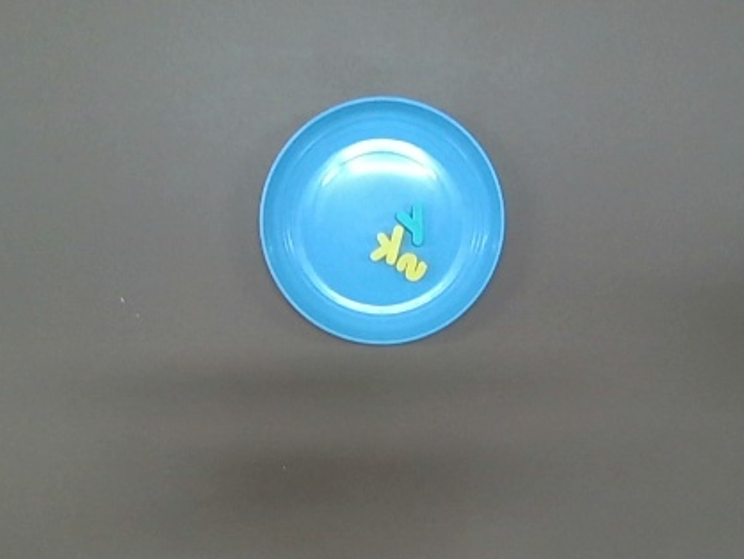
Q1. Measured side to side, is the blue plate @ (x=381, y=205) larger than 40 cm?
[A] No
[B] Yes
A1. A

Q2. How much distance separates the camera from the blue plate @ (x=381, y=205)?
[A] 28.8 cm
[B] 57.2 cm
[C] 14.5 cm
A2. B

